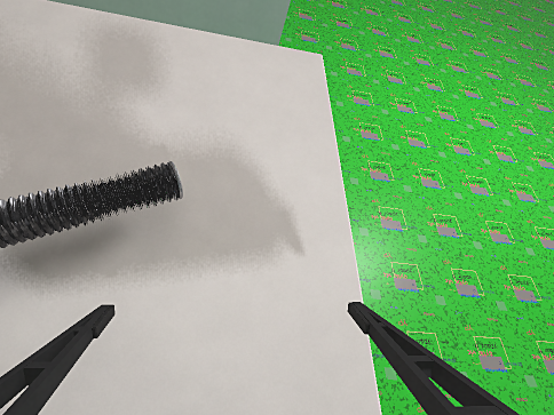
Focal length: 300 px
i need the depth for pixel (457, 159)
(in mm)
1504 mm
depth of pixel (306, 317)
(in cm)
15.0 cm
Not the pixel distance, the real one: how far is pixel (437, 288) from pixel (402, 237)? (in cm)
20.7 cm
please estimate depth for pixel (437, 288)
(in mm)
1071 mm
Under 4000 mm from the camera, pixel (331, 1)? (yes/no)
yes
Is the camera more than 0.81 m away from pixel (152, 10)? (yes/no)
no
